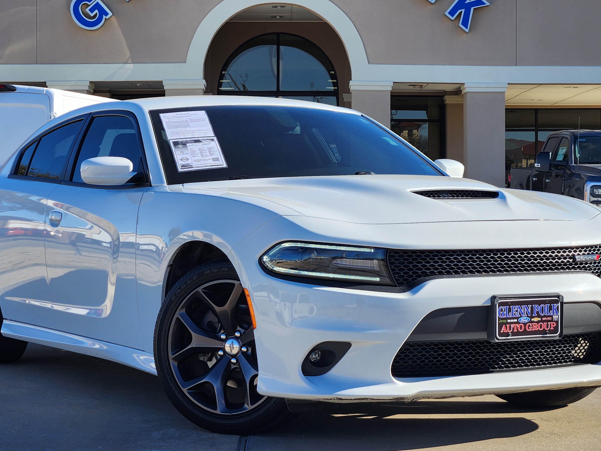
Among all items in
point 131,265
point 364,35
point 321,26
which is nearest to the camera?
point 131,265

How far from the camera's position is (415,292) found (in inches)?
134

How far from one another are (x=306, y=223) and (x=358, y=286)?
33 centimetres

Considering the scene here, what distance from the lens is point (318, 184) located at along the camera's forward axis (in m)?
4.12

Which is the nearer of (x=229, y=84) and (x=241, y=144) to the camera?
(x=241, y=144)

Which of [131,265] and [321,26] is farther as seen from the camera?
[321,26]

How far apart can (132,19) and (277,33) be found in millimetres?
4785

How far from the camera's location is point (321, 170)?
4.59 meters

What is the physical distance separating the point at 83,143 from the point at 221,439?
2172 millimetres

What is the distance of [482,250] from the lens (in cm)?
355

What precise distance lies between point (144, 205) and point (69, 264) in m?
0.77

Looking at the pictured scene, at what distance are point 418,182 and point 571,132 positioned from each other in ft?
33.4

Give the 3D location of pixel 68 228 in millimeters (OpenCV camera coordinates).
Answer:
(-1277, 17, 4797)

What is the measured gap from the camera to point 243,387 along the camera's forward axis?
3876mm

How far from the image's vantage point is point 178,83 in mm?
18782

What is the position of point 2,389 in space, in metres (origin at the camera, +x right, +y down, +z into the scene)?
(-1.69, 0.93, 4.95)

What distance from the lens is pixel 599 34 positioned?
19.3 m

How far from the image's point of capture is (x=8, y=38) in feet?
61.6

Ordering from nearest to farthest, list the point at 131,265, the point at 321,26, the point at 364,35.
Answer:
the point at 131,265, the point at 364,35, the point at 321,26

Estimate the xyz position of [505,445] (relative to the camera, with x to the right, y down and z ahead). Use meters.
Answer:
(0.88, 0.94, 3.79)

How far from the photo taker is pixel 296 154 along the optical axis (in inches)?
183

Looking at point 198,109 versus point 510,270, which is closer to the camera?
point 510,270

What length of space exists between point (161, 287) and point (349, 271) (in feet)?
3.56
